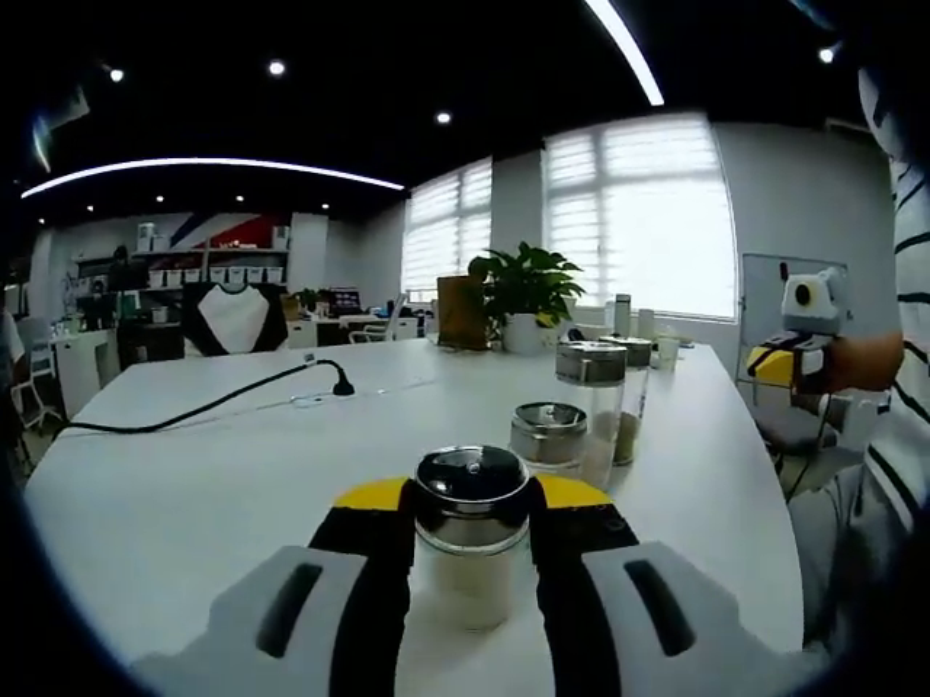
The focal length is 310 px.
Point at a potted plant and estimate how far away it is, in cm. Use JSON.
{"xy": [528, 286], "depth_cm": 93.3}
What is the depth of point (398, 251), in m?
4.312
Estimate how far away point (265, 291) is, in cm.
102.9
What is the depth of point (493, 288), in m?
0.966
